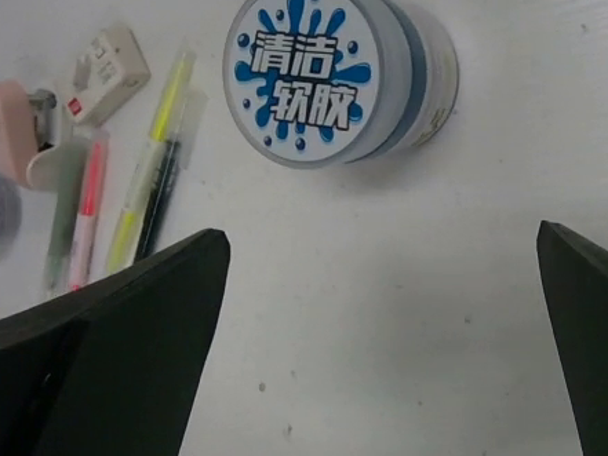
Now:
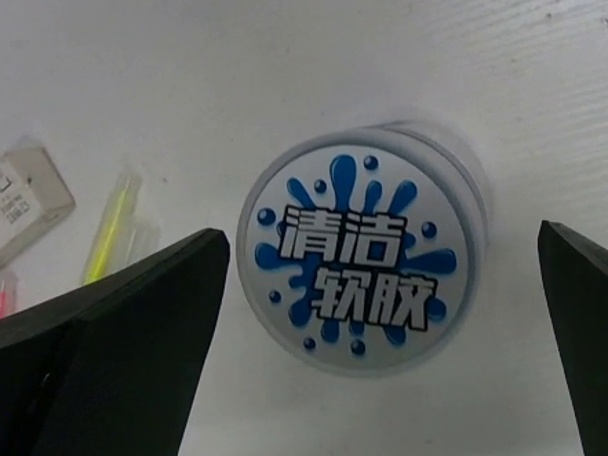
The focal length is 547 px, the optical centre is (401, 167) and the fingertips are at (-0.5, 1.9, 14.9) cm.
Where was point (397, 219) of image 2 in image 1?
[331, 39]
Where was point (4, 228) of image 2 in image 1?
[99, 87]
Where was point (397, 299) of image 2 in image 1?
[329, 104]
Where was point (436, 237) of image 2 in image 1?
[357, 53]
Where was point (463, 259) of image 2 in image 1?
[376, 70]
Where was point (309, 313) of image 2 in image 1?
[268, 116]
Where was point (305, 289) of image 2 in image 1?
[267, 97]
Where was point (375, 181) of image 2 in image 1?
[317, 9]
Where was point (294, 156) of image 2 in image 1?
out of view
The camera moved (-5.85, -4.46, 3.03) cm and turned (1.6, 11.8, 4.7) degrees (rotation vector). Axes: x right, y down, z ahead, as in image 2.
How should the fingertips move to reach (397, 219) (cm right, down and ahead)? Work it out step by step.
In image 1: (331, 39)
Lens distortion: small
With the camera's turn undone = (331, 39) rotated by (-1.6, -11.8, -4.7) degrees = (202, 60)
Parallax in x = 202 - 397 = -195 px
Pixels from centre = 202 - 401 = -199 px
Depth = (focal length · move right - pixels from centre · move ahead) / parallax = (547 · (-5.85) - (-199) · 3.03) / (-195) = (-3199.95 - (-602.97)) / (-195) = -2596.98 / (-195) = 13.3 cm
Right of the camera = (x - centre x) · depth / focal length = (397 - 401) · 13.3 / 547 = -0.1 cm
Down from the camera = (y - centre y) · depth / focal length = (219 - 167) · 13.3 / 547 = 1.3 cm
From the fingertips = (right, down, depth) - fingertips = (-0.1, 1.3, 13.3) - (-0.5, 1.9, 14.9) = (0.4, -0.6, -1.6) cm
Between the fingers? maybe
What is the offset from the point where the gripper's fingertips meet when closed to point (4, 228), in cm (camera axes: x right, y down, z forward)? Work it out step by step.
In image 1: (99, 87)
Lens distortion: small
With the camera's turn undone = (99, 87) rotated by (-1.6, -11.8, -4.7) degrees = (-74, 125)
Parallax in y = 125 - 228 = -103 px
Pixels from centre = 125 - 167 = -42 px
Depth = (focal length · move down - pixels from centre · move ahead) / parallax = (547 · (-4.46) - (-42) · 3.03) / (-103) = (-2439.62 - (-127.26)) / (-103) = -2312.36 / (-103) = 22.5 cm
Right of the camera ≈ -16.6 cm
Down from the camera ≈ 2.5 cm
From the fingertips = (right, down, depth) - fingertips = (-16.6, 2.5, 22.5) - (-0.5, 1.9, 14.9) = (-16.1, 0.6, 7.6) cm
Between the fingers? no
